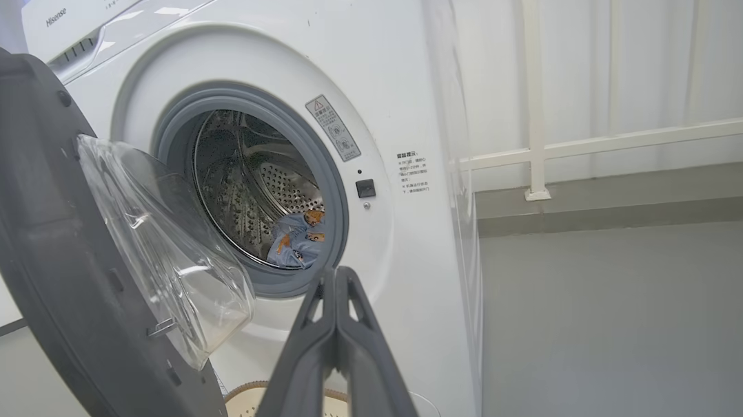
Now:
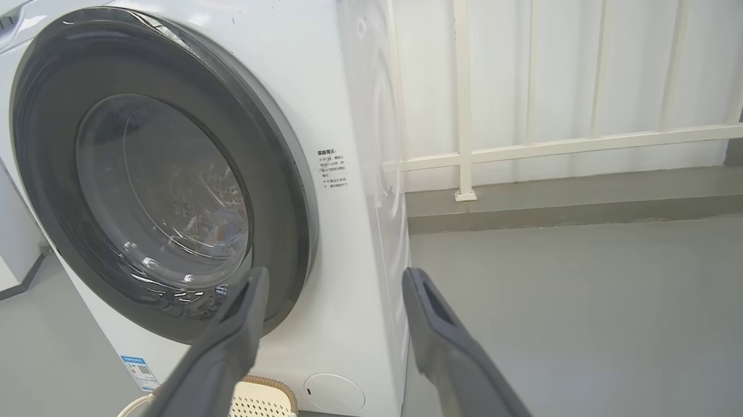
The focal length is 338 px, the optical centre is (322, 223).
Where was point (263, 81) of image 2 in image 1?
[338, 84]
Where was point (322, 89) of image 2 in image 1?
[402, 87]
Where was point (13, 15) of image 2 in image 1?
[93, 37]
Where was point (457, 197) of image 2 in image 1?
[528, 196]
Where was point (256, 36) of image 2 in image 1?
[331, 38]
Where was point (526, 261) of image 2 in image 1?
[613, 267]
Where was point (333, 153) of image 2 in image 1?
[414, 155]
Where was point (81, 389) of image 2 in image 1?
hidden
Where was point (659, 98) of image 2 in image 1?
out of view
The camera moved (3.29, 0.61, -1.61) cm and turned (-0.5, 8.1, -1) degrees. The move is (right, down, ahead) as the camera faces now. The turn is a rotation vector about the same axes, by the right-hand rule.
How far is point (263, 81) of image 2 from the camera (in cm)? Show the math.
In image 1: (338, 84)
Lens distortion: small
With the camera's turn undone = (338, 84) rotated by (0.5, -8.1, 1) degrees = (293, 80)
Disparity in x = 293 - 263 = 30 px
Pixels from centre = 293 - 322 = -29 px
Depth = (focal length * move right - pixels from centre * move ahead) / disparity = (338 * 3.29 - (-29) * (-1.61)) / 30 = (1112.02 - 46.69) / 30 = 1065.33 / 30 = 35.5 cm
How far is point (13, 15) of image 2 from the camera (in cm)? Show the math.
In image 1: (93, 37)
Lens distortion: too large to triangulate
Estimated depth: about 39.5 cm
